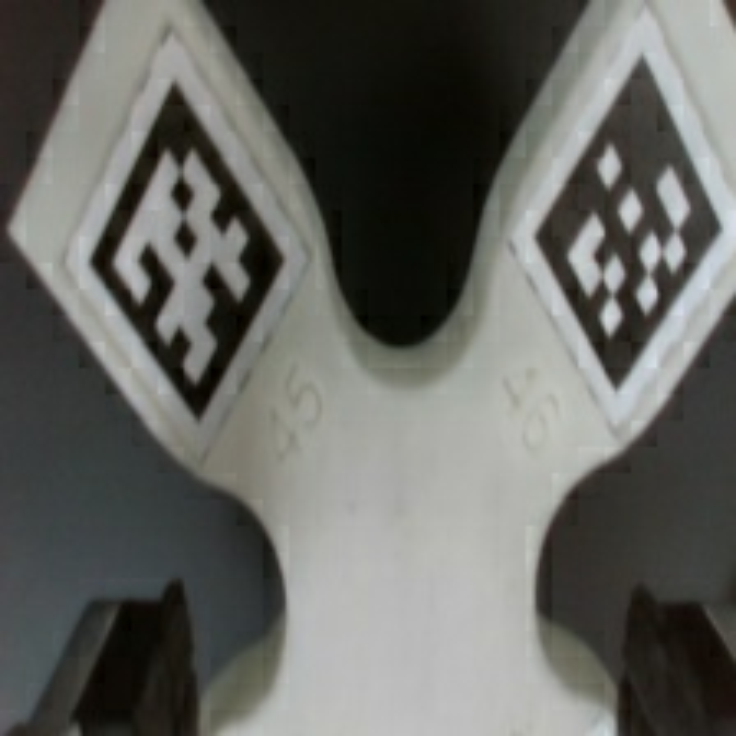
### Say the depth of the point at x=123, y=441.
Maybe 122 mm.

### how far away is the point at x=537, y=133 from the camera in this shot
It's about 80 mm away.

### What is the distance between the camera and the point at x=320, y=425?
The depth is 81 mm.

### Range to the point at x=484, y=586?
I'd say 86 mm.

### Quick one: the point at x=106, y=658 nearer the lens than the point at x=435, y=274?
Yes

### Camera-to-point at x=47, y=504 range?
It's about 124 mm away.

